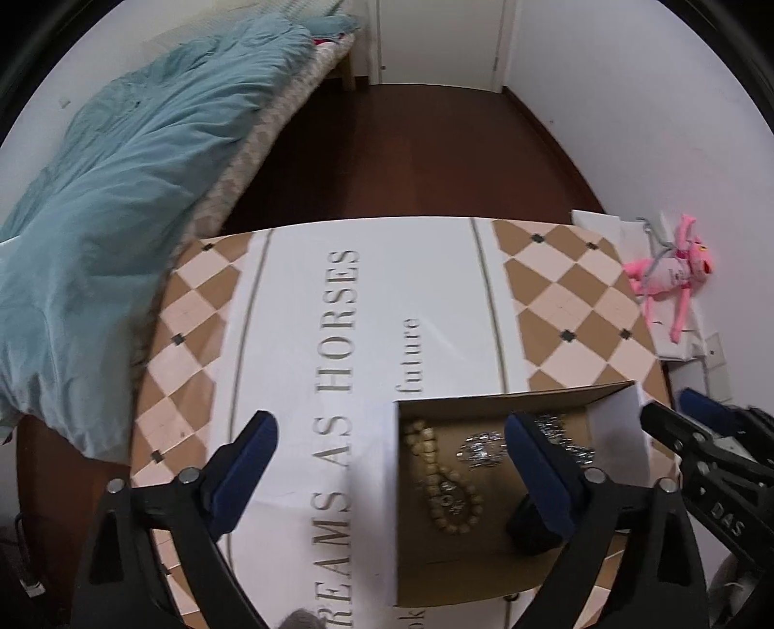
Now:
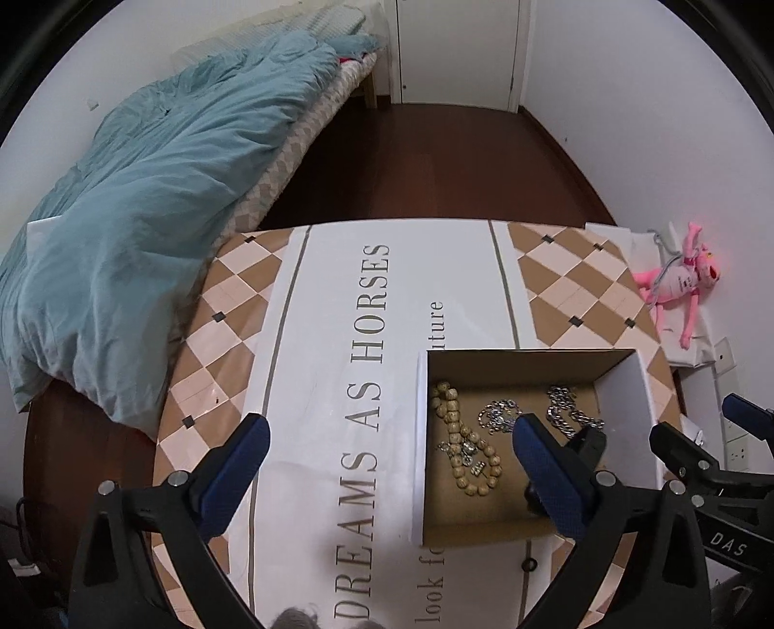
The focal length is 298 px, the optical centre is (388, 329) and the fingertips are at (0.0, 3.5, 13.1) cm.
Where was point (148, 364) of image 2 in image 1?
[111, 397]
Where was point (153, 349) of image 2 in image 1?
[114, 381]
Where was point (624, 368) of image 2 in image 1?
[619, 399]
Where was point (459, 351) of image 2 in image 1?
[435, 398]
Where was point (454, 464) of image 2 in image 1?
[432, 505]
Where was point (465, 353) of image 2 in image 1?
[441, 400]
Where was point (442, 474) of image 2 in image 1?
[418, 517]
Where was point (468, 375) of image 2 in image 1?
[447, 411]
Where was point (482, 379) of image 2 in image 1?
[462, 413]
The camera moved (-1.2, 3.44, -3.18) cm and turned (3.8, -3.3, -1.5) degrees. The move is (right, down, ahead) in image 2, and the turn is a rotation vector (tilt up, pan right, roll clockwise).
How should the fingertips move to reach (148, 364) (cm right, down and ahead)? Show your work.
In image 1: (111, 397)
Lens distortion: too large to triangulate
Estimated depth: about 22.0 cm
Right of the camera: about -23.7 cm
Down from the camera: about 3.4 cm
Offset = (right, down, depth) - fingertips = (-23.7, 3.4, 22.0) - (0.0, 3.5, 13.1) = (-23.7, -0.1, 8.9) cm
Would the fingertips close on that exact spot? no
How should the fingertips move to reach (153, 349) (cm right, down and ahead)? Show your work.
In image 1: (114, 381)
Lens distortion: too large to triangulate
Estimated depth: about 22.8 cm
Right of the camera: about -23.5 cm
Down from the camera: about 2.0 cm
Offset = (right, down, depth) - fingertips = (-23.5, 2.0, 22.8) - (0.0, 3.5, 13.1) = (-23.5, -1.5, 9.7) cm
Would the fingertips close on that exact spot? no
